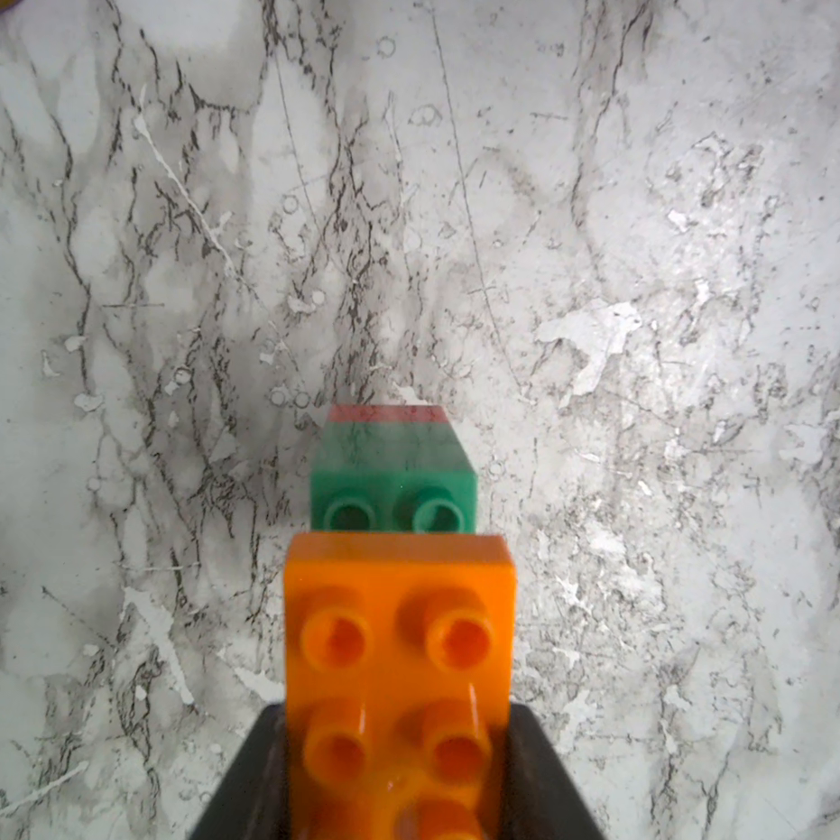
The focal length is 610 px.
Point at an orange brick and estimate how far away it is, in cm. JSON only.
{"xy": [399, 602], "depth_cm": 7.4}
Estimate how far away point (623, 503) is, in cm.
21.3
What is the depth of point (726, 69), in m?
0.187
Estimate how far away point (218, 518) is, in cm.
20.6
